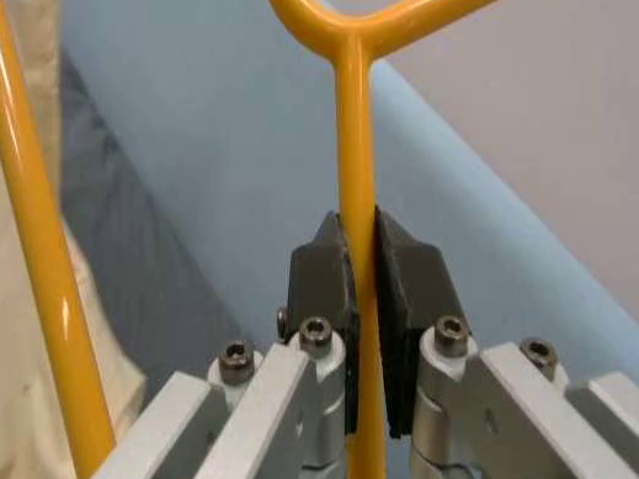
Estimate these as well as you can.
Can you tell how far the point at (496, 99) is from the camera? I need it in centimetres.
~59.8 centimetres
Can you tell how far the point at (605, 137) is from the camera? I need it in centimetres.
~53.7 centimetres
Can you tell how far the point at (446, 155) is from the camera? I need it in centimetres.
~53.0 centimetres
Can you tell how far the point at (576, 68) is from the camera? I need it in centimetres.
~54.6 centimetres
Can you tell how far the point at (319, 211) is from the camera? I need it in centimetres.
~58.9 centimetres
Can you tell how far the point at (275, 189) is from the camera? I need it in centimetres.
~62.4 centimetres
